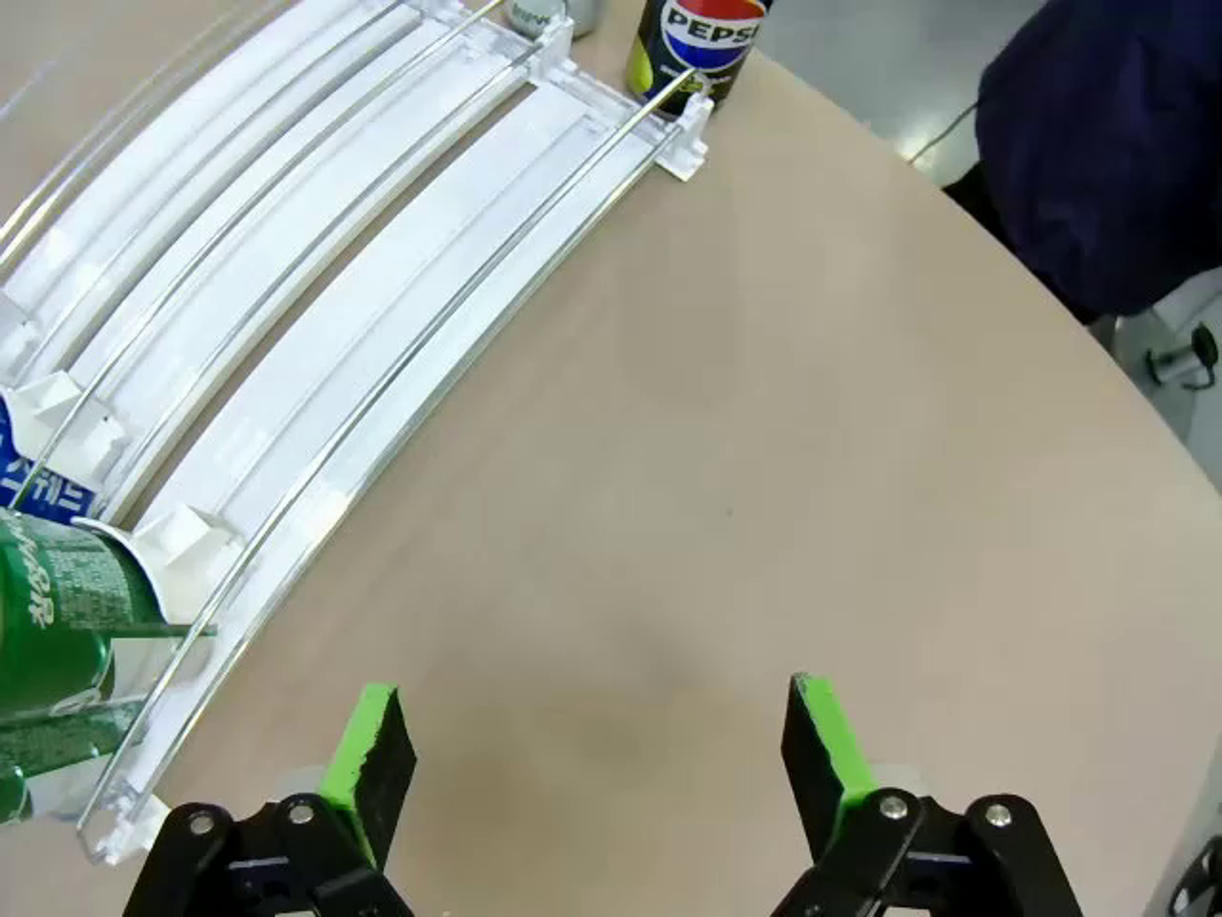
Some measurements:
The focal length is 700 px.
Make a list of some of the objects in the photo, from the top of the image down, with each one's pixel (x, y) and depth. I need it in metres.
1. black Pepsi can: [715, 39]; 0.246 m
2. green soda can: [81, 621]; 0.127 m

